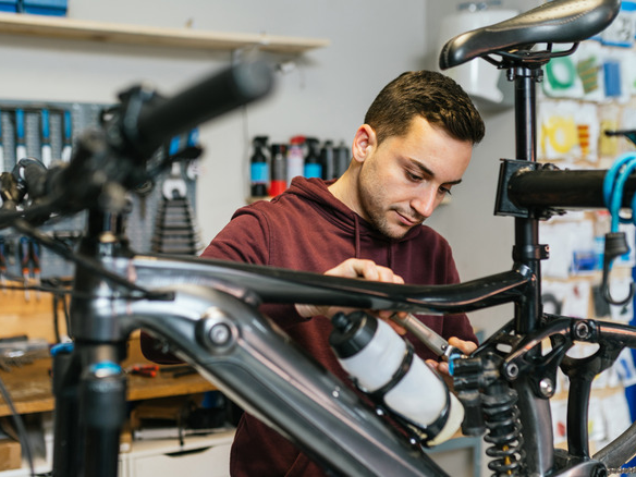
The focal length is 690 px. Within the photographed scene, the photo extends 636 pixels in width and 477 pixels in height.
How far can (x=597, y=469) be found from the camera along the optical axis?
87 cm

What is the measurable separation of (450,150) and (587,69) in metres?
1.82

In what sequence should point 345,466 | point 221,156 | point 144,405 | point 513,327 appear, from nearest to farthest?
point 345,466, point 513,327, point 144,405, point 221,156

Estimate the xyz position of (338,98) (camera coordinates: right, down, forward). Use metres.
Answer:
(0.10, -0.67, 3.32)

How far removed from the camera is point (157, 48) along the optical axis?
9.73 feet

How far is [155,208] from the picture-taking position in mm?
2896

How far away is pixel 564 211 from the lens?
2.91 feet

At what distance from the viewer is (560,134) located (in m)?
2.71

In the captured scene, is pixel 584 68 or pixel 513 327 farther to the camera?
pixel 584 68

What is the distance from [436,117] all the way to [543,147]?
159 centimetres

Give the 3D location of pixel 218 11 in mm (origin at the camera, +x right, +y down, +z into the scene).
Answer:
(-445, -1014, 3073)

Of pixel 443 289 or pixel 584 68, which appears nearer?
pixel 443 289

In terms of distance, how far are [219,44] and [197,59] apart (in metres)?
0.20

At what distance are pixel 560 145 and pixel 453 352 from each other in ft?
6.71

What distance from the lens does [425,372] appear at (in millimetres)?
758

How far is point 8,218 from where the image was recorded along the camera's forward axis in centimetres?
60

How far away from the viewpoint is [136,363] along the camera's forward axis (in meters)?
2.57

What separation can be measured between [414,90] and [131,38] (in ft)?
5.92

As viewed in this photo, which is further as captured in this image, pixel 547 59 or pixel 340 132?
pixel 340 132

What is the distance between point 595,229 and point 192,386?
1.73 meters

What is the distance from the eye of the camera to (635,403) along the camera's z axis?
3.37 m

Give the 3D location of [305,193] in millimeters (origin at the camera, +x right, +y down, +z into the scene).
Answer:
(-26, -93, 1422)

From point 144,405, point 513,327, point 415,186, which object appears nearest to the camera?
point 513,327
